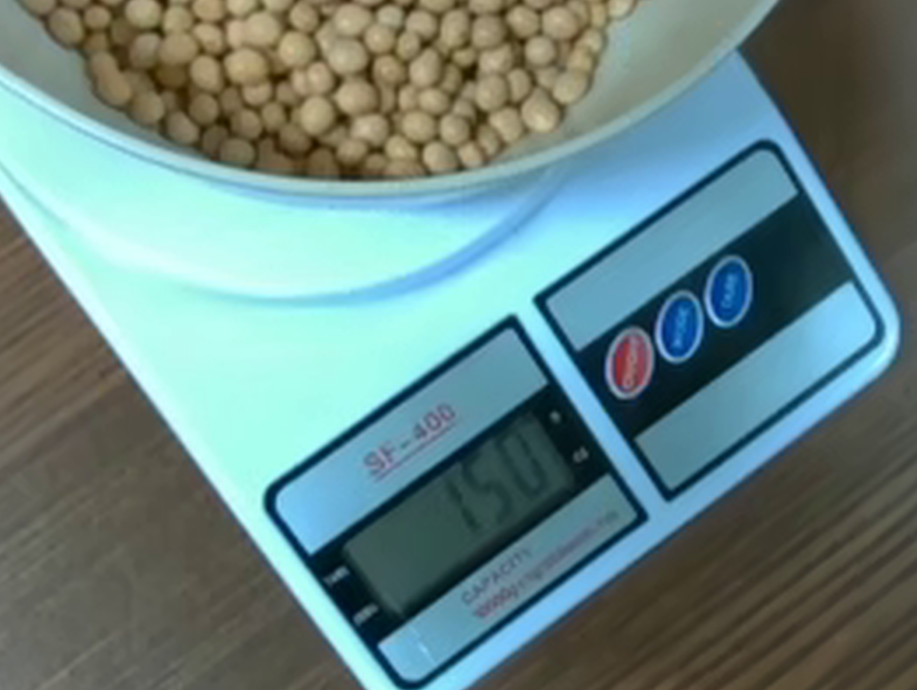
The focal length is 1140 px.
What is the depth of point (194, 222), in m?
0.217
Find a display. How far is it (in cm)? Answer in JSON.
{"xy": [491, 495], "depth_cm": 25.3}
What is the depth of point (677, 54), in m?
0.197
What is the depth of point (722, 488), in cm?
26.5
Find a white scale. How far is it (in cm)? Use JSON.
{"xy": [498, 376], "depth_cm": 25.0}
